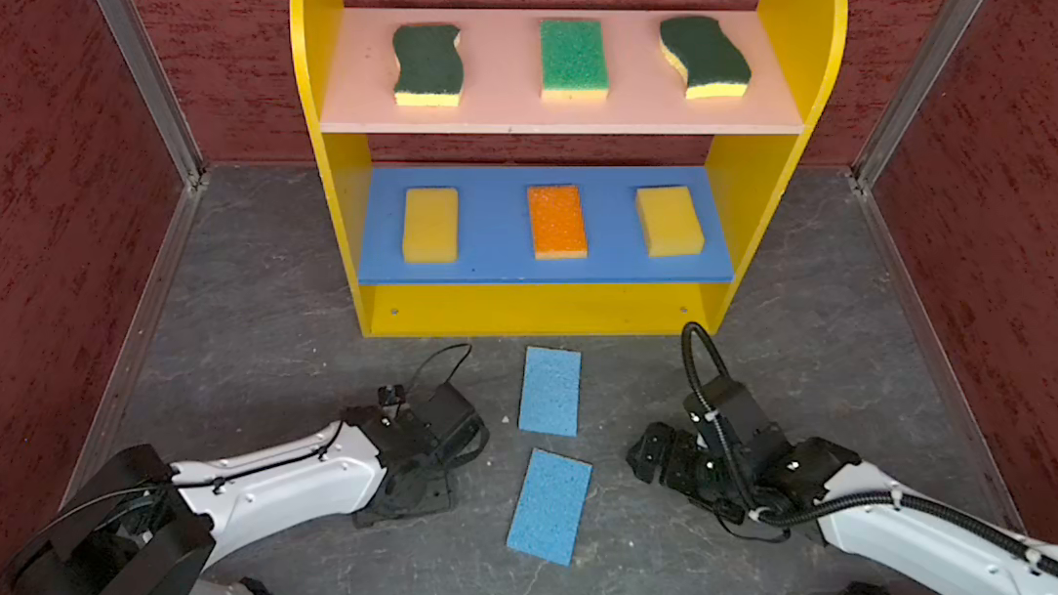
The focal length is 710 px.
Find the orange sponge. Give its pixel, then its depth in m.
(558, 227), 0.943 m
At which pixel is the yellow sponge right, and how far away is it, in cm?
(672, 226), 93.7 cm
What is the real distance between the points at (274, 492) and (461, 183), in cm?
56.8
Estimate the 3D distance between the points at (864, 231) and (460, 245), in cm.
68.9
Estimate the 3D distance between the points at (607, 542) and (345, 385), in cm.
40.1
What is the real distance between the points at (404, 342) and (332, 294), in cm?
13.7
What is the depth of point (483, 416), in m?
0.953
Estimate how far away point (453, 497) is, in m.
0.806
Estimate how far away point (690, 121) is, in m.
0.721
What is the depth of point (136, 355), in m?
1.055
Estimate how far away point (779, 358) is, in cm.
100.9
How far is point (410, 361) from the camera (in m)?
1.002
